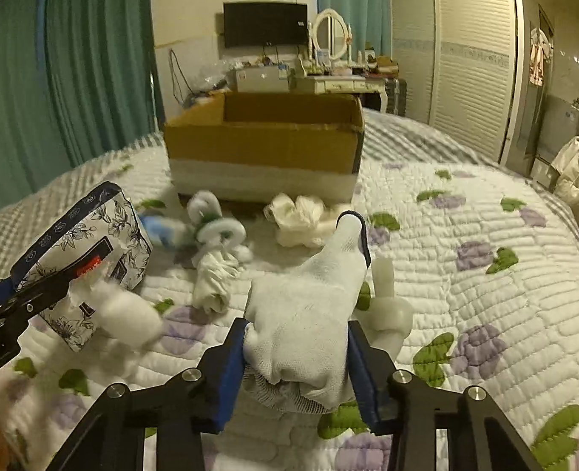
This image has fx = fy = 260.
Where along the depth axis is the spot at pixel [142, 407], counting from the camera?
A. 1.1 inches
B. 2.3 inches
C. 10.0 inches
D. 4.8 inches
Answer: B. 2.3 inches
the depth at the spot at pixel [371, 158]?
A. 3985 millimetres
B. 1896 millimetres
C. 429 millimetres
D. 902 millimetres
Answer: C. 429 millimetres
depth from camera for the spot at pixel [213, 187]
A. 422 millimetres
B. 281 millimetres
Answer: B. 281 millimetres
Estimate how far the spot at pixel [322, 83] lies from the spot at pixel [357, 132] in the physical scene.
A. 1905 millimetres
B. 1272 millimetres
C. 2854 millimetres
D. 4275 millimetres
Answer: A. 1905 millimetres
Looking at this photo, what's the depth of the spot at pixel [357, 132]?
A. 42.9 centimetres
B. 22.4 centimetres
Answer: B. 22.4 centimetres
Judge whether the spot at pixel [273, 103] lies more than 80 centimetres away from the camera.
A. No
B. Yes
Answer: A. No
